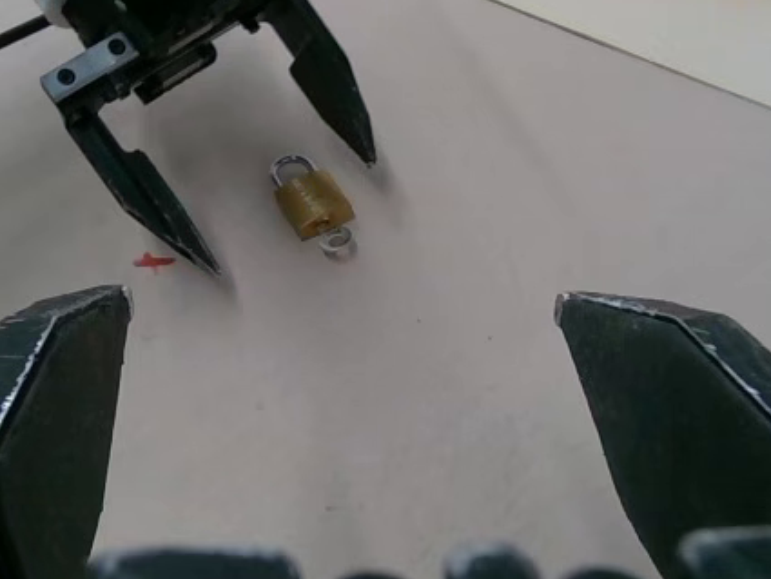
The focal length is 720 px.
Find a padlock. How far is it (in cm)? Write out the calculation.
Location: (311, 206)
Edges: (289, 221), (339, 188)
Size in the image = √((339 - 289)² + (221 - 188)²) = 60 px
Real size ≈ 2.3 cm
Depth = focal length × real size / size in the image = 720 × 2.3 / 60 = 27.6 cm
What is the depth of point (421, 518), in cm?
19.9
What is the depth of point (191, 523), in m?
0.206
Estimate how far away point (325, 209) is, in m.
0.266
